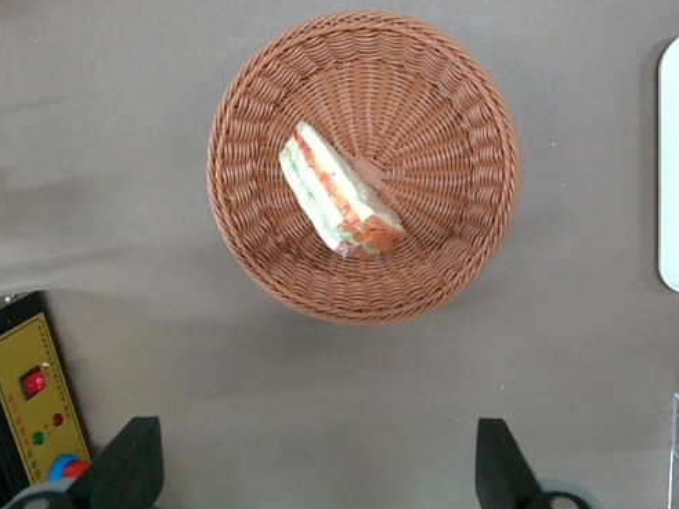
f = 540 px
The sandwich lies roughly 0.31 metres from the fingertips.
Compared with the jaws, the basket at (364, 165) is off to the right.
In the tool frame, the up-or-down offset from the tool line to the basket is 0.08 metres up.
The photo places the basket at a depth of 0.54 metres.
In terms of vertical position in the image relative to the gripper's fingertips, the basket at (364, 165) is further up.
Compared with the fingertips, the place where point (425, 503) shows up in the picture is lower.
